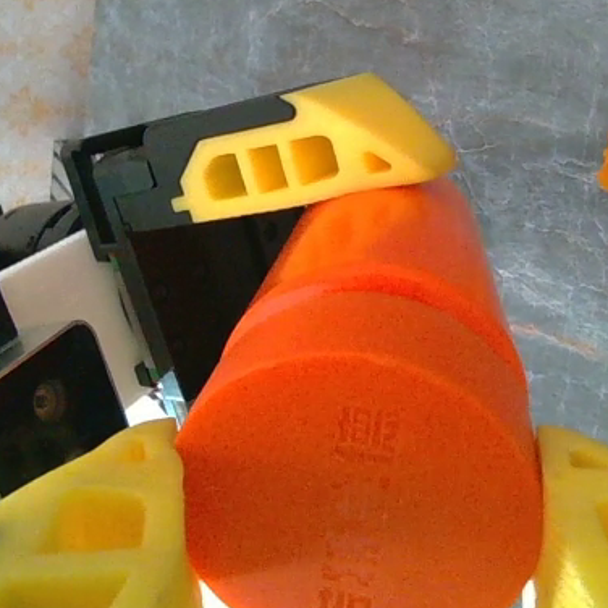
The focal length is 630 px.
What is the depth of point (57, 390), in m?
0.136
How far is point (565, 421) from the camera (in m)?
0.328
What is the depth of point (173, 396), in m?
0.181
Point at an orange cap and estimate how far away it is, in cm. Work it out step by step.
Location: (358, 445)
Opposite edges: (184, 426), (525, 394)
Apparent size = √((525 − 184)² + (426 − 394)²) = 342 px
True size ≈ 4.4 cm
Distance = focal length × true size / apparent size = 630 × 4.4 / 342 = 8.1 cm
